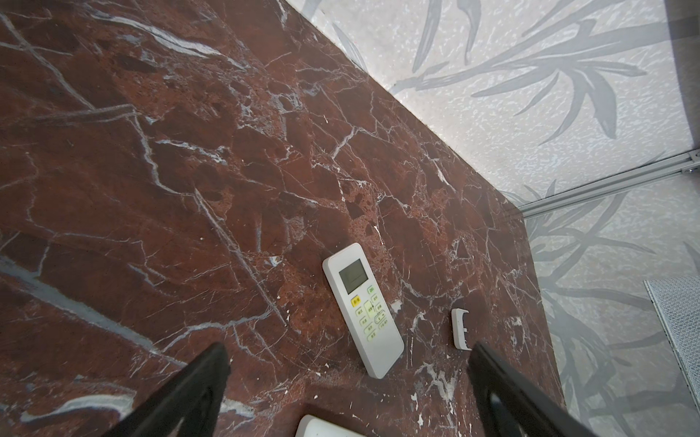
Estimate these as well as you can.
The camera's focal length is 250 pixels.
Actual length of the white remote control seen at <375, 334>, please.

about 13.1cm

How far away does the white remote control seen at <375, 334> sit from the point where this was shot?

about 26.9cm

